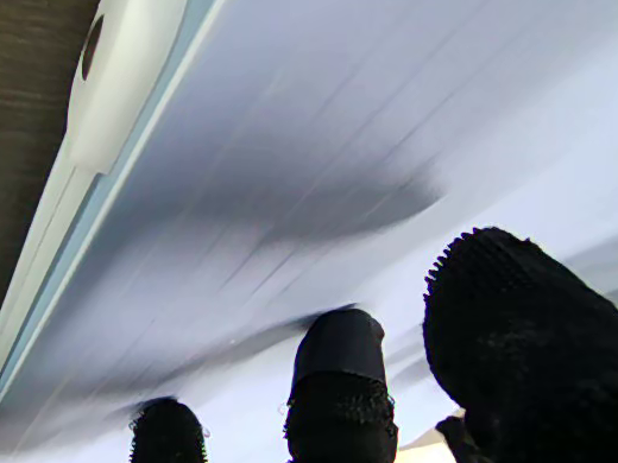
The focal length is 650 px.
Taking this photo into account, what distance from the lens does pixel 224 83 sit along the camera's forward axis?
7.7 cm

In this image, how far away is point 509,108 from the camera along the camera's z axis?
0.359ft

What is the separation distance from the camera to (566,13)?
9.5 centimetres

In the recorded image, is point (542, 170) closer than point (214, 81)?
No

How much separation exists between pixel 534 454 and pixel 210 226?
5.3 cm

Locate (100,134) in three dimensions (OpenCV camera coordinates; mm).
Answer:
(-26, -12, 78)

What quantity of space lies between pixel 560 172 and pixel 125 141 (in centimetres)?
8.8

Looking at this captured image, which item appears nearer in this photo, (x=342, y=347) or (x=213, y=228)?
(x=213, y=228)

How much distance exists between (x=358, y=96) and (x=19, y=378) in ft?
0.252

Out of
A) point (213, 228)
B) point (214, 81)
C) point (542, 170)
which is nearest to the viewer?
point (214, 81)

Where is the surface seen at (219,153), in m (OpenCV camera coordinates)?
(-0.012, -0.010, 0.086)

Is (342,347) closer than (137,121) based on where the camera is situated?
No

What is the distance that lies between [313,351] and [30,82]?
8.4 cm

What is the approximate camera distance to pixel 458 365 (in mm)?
87

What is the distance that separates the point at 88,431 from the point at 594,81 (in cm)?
12.2

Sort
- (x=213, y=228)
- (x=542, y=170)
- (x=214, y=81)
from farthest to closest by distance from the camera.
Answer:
(x=542, y=170), (x=213, y=228), (x=214, y=81)

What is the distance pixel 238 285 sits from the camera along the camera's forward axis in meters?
0.118

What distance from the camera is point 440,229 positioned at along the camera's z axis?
0.441ft

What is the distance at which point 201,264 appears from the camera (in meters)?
0.107

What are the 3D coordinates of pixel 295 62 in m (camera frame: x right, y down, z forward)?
(-0.002, -0.020, 0.079)

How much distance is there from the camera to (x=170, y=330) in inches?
4.78

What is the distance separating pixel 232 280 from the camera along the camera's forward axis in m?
0.116

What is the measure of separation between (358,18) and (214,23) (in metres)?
0.018
